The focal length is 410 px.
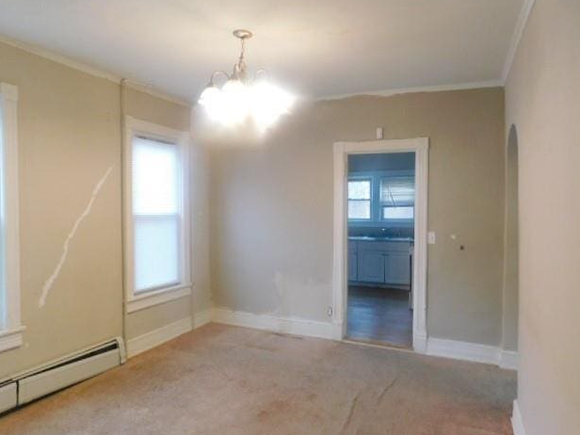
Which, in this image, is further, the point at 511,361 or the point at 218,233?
the point at 218,233

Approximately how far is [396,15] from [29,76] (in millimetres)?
2598

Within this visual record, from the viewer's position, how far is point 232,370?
358cm

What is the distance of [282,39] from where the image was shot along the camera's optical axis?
9.22 ft

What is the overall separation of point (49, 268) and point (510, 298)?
3846mm

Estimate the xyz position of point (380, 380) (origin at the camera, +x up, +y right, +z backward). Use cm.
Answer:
(-133, 74, -338)

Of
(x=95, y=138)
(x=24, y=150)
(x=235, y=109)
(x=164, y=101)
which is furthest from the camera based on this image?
(x=164, y=101)

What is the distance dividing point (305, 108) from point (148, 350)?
2.96 m

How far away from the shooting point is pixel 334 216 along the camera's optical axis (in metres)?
4.36

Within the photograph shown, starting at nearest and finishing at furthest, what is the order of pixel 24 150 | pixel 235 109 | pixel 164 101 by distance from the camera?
pixel 235 109 → pixel 24 150 → pixel 164 101

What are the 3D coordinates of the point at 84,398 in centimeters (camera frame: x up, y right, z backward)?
(-134, -152, -304)

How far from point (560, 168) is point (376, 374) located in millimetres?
2453

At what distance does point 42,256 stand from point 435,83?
362cm

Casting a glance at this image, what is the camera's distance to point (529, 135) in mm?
2328

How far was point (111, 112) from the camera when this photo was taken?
12.0 ft

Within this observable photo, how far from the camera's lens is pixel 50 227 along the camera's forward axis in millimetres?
3138

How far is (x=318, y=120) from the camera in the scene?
441cm

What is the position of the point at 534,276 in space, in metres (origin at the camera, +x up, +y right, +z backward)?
(-0.31, 1.28, -2.17)

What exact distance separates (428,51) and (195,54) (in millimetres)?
1742

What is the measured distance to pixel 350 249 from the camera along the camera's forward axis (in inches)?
277

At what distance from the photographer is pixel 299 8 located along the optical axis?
2366 mm

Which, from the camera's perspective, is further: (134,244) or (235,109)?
(134,244)
